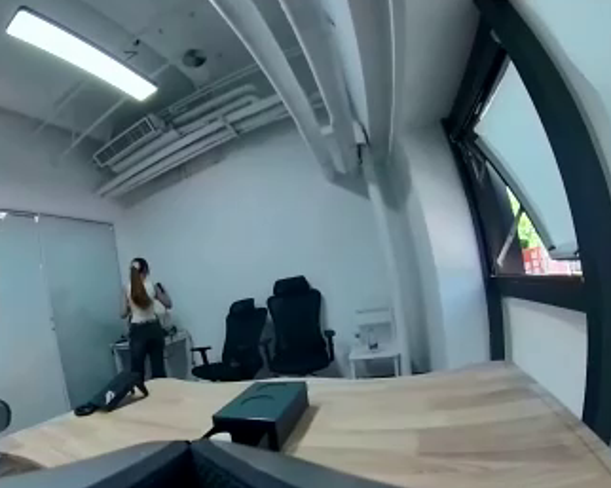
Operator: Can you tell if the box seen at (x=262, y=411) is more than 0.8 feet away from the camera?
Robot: yes
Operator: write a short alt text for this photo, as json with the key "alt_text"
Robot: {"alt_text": "a wide-angle view of an office with a wooden table, black chairs, exposed pipes and a person standing near the far wall"}
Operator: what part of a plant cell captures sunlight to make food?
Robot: the chloroplast
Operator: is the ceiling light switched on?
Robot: yes, it's on
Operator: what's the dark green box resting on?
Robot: the wooden table
